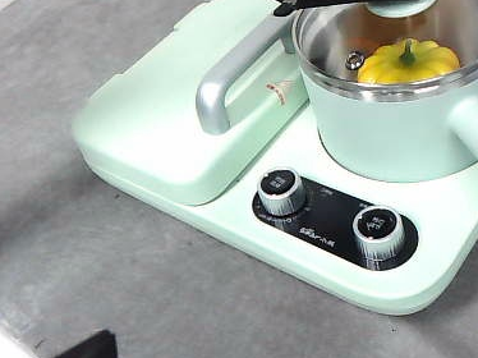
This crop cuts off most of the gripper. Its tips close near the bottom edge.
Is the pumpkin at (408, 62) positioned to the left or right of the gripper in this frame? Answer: Right.
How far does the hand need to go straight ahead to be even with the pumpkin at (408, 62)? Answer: Roughly 329 mm ahead of the tips.
